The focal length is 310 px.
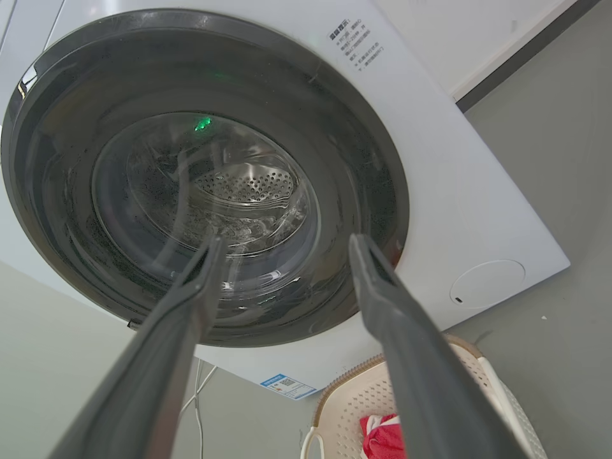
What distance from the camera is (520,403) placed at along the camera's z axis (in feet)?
1.539

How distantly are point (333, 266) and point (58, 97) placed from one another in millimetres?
375

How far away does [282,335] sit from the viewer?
1.723ft

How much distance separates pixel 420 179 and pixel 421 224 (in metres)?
0.072

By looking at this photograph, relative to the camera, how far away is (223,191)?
0.454 m

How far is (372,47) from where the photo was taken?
0.301 m

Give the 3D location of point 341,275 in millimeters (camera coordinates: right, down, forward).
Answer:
(48, 63, 445)

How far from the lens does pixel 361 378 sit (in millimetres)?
537

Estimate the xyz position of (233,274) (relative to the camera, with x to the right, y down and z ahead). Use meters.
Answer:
(-0.121, 0.074, 0.516)

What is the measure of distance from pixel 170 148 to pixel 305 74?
0.693ft

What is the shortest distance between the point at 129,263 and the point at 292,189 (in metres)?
0.277

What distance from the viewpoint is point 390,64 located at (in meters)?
0.311

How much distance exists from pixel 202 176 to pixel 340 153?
210 millimetres

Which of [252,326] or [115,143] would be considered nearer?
[115,143]

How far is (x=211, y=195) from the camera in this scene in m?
0.458

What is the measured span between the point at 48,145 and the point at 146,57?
169 mm

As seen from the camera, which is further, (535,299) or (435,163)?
(535,299)

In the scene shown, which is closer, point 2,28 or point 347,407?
point 2,28

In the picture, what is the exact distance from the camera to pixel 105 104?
0.308m

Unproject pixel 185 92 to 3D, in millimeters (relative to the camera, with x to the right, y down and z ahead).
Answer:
(-120, -135, 301)

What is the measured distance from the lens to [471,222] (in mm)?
436
